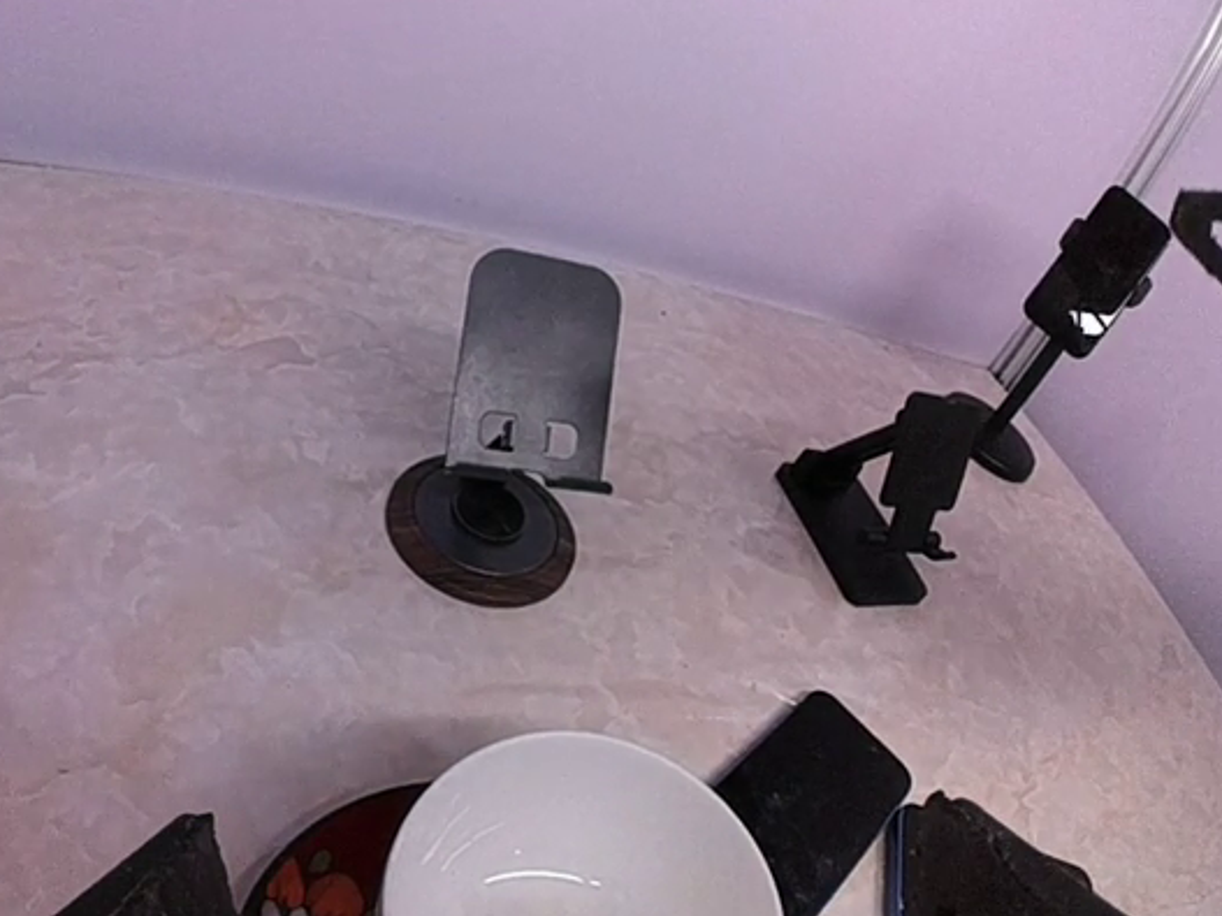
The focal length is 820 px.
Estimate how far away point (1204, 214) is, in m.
0.428
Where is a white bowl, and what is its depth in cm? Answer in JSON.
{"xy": [569, 875], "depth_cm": 24.3}
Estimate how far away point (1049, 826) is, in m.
0.370
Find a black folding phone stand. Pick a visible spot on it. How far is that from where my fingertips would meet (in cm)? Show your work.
Where the fingertips would meet: at (574, 863), depth ~ 9.4 cm
Black folding phone stand: at (476, 525), depth ~ 37.9 cm
Forward = object depth - fingertip depth = 37.9 - 9.4 = 28.5 cm
Right of the fingertips ~ -4.2 cm
Down from the fingertips ~ -2.0 cm
Straight-line distance = sqrt(forward**2 + right**2 + down**2) = sqrt(28.5**2 + (-4.2)**2 + (-2.0)**2) = 28.9 cm
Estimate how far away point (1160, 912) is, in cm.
34.1
